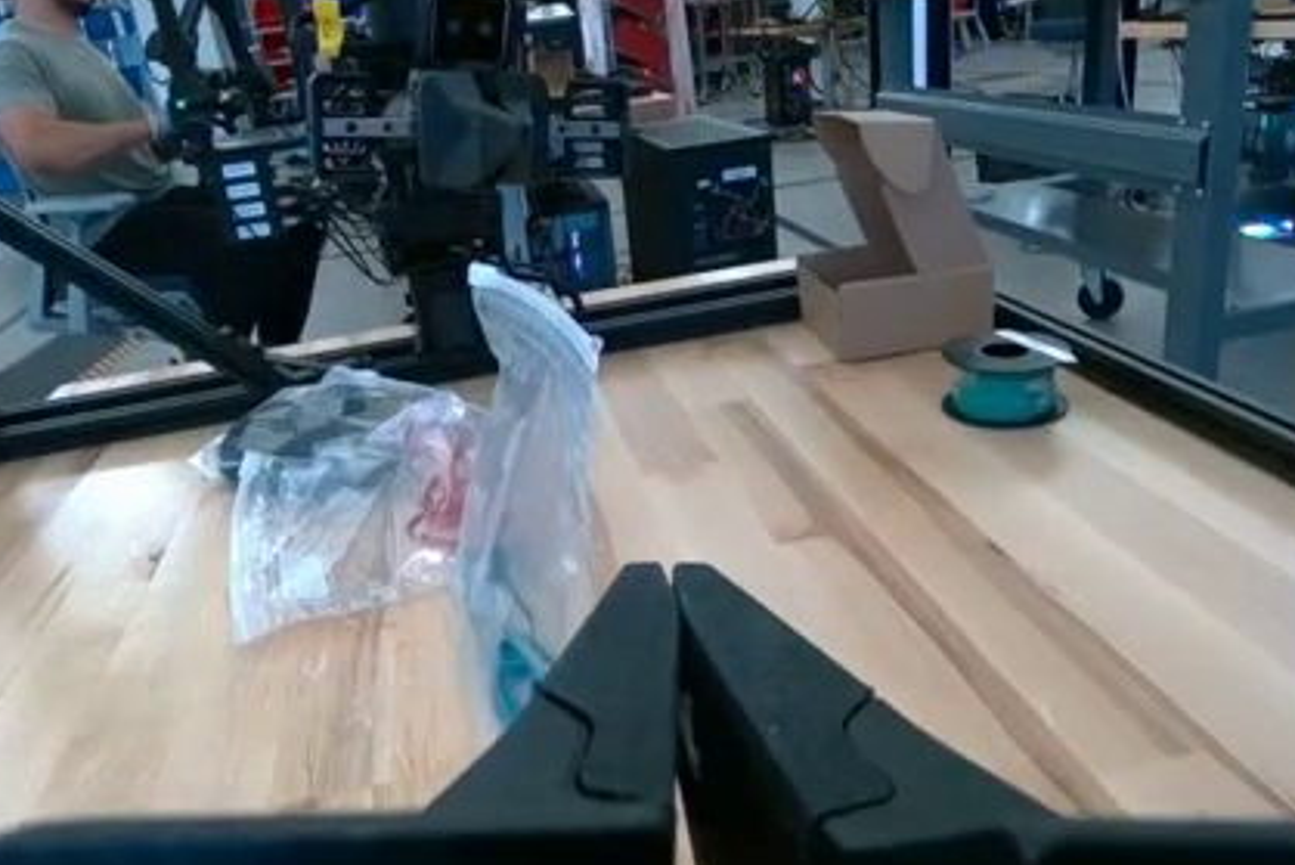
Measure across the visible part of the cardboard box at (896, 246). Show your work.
True size ≈ 14.9 cm
Endpoints: (896, 116), (896, 351)
Apparent size = 351 − 116 = 235 px
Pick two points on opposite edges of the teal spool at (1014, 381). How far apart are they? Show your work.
True size ≈ 5.1 cm
Endpoints: (955, 381), (1054, 381)
Apparent size = 1054 − 955 = 99 px
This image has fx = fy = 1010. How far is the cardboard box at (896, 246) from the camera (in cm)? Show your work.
Distance from the camera = focal length × true size ÷ apparent size = 1010 × 14.9 ÷ 235 = 64.0 cm
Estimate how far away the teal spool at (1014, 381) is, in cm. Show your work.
Distance from the camera = focal length × true size ÷ apparent size = 1010 × 5.1 ÷ 99 = 52.0 cm
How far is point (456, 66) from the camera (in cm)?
55.4
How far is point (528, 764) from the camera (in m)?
0.065
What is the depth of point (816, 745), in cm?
6.8
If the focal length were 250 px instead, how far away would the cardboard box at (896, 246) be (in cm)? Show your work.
Distance from the camera = focal length × true size ÷ apparent size = 250 × 14.9 ÷ 235 = 15.9 cm
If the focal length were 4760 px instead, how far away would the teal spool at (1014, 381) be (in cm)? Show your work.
Distance from the camera = focal length × true size ÷ apparent size = 4760 × 5.1 ÷ 99 = 245.2 cm
